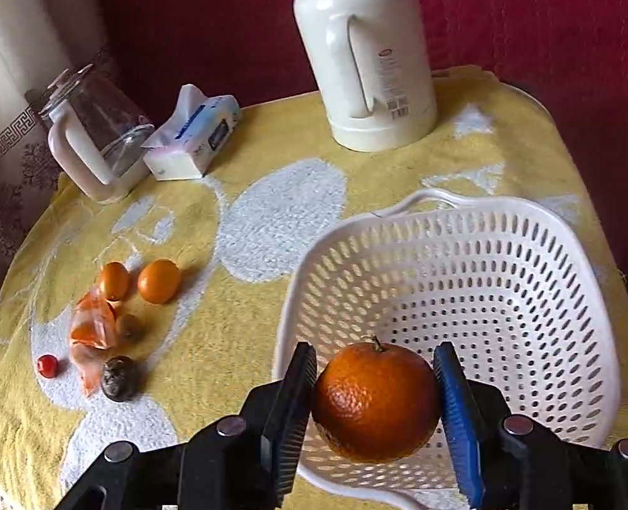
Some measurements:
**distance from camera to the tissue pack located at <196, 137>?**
around 456 mm

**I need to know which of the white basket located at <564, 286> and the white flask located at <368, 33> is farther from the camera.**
the white flask

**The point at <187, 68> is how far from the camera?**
around 958 mm

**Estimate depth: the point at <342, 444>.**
around 95 mm

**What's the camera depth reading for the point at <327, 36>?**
around 283 mm

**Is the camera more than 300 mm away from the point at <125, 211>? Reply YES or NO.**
YES

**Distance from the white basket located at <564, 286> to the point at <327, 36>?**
around 259 mm

